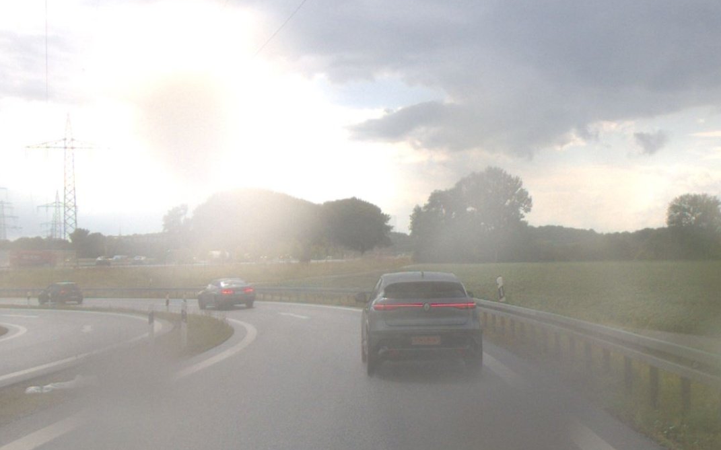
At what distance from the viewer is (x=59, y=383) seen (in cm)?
1579

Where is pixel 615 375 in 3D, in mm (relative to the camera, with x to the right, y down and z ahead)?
(3606, 2016, 15132)

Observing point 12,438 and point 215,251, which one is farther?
point 215,251

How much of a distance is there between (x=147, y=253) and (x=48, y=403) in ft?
39.1

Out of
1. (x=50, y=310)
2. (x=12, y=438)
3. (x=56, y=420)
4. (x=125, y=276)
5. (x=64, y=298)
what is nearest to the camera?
(x=12, y=438)

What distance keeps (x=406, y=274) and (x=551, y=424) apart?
514 centimetres

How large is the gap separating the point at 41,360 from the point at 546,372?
11449 mm

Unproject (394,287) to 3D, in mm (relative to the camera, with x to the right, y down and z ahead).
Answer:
(477, 845, 15412)

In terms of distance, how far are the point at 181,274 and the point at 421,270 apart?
1098 cm

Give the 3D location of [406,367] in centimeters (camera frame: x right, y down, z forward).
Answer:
(64, 192, 1530)

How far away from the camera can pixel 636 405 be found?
11.8m

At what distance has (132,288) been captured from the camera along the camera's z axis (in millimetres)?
24999

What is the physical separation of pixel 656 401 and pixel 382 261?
460 cm

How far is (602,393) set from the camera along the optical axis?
516 inches

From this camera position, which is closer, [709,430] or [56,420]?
[709,430]

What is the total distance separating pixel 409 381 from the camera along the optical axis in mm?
15205

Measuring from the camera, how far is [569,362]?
1785cm

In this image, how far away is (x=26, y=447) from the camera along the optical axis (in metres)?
9.56

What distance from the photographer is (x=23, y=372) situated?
18831 millimetres

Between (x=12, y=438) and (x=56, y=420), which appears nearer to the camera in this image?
(x=12, y=438)

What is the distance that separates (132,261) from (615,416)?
1607 centimetres

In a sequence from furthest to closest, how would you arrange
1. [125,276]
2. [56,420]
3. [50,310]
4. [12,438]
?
1. [50,310]
2. [125,276]
3. [56,420]
4. [12,438]

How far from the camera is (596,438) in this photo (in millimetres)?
9944
